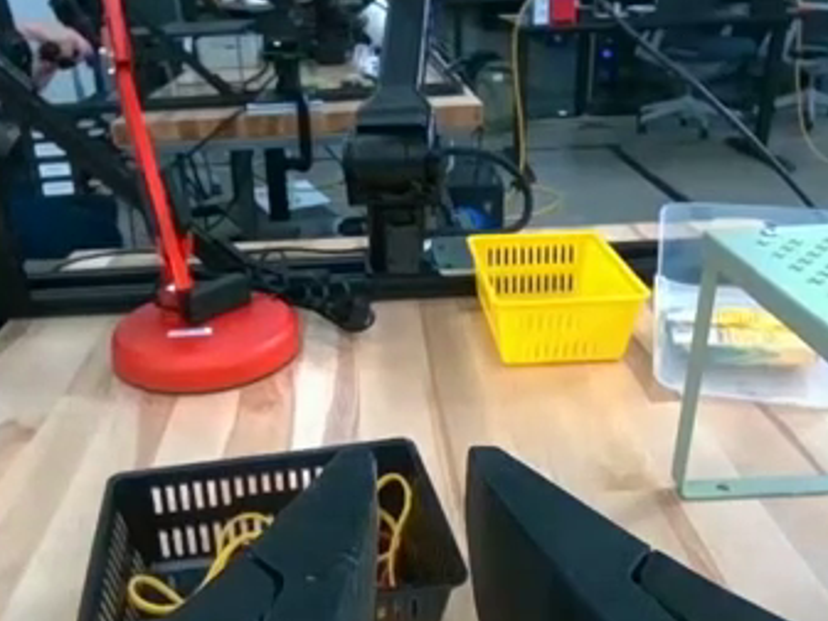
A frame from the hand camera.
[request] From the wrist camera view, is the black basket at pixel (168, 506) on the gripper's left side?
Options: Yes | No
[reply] Yes
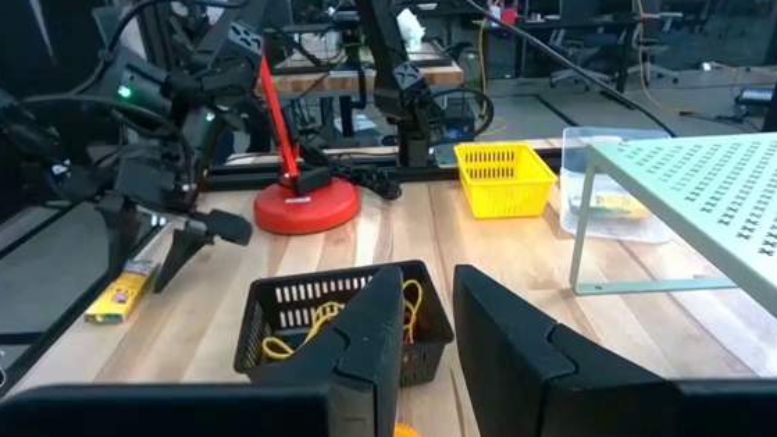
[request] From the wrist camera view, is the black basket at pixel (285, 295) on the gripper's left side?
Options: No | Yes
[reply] Yes
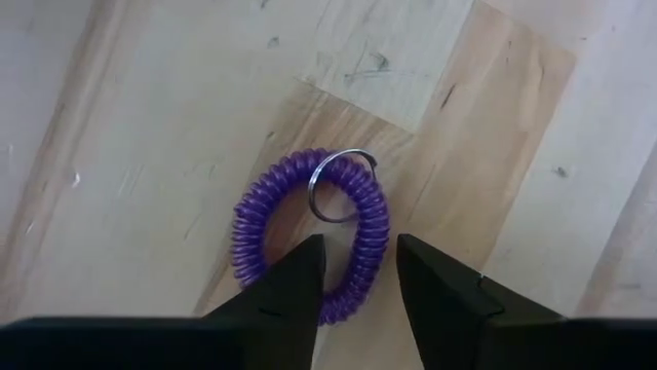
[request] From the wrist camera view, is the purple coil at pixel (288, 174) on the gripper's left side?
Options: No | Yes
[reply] Yes
